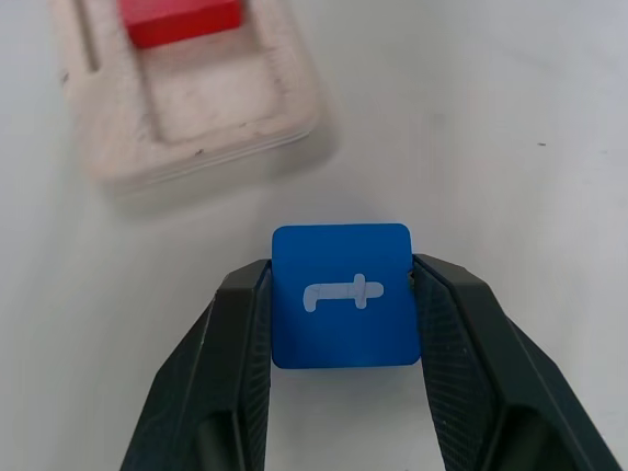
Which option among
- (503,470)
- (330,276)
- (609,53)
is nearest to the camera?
(503,470)

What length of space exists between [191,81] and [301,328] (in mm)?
70

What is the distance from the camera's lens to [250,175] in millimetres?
113

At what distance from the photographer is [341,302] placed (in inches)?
3.64

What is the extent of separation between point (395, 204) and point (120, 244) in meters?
0.071

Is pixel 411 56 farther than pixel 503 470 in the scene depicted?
Yes

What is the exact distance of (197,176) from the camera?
11.2 centimetres

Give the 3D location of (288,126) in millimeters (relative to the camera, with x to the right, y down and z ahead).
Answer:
(-6, -27, 108)

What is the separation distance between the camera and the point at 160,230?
110 mm

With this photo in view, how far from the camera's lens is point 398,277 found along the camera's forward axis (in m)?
0.094

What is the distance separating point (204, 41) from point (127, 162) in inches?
1.58

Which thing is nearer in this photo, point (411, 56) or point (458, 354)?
point (458, 354)

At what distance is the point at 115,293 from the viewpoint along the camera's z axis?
0.107 metres

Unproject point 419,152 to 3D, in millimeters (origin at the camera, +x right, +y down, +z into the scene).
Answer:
(29, -23, 119)

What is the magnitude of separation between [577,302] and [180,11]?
0.412 feet

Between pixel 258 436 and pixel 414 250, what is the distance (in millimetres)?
62

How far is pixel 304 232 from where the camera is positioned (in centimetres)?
9.7

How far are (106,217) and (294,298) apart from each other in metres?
0.055

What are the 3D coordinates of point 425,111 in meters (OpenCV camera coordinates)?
(0.031, -0.035, 0.122)

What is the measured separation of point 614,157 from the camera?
122 mm

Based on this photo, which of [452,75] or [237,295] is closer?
[237,295]

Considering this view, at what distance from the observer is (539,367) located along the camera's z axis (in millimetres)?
63

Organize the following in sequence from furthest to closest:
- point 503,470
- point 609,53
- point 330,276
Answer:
1. point 609,53
2. point 330,276
3. point 503,470
